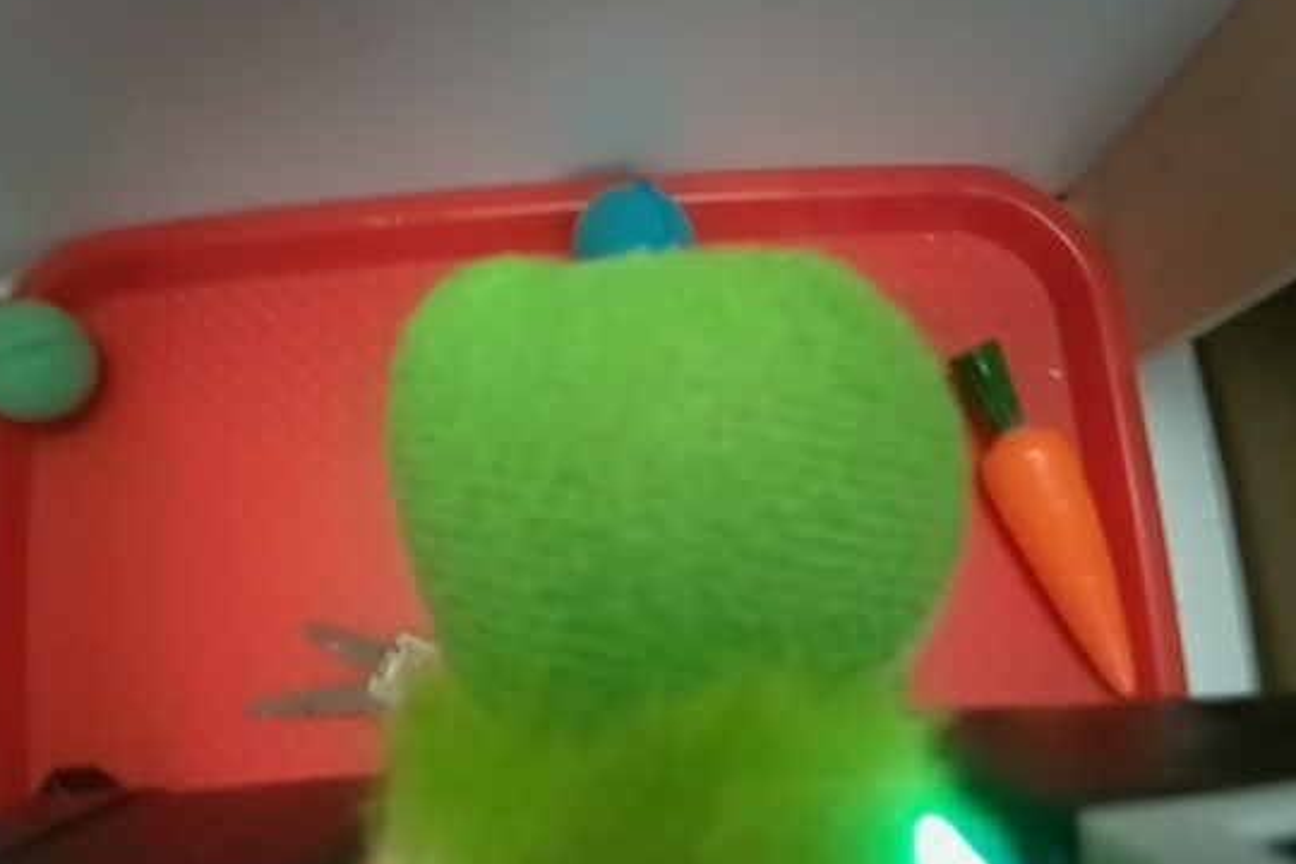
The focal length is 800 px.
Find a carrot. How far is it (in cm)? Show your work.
Location: (1030, 466)
Edge pixels: (972, 353), (1134, 677)
Apparent size = √((1134 − 972)² + (677 − 353)²) = 362 px
Real size ≈ 12.3 cm
Depth = focal length × real size ÷ apparent size = 800 × 12.3 ÷ 362 = 27.2 cm
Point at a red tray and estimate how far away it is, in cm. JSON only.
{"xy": [157, 538], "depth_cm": 26.7}
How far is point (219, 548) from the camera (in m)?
0.27
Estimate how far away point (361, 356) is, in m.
0.28
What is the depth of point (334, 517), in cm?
27.0
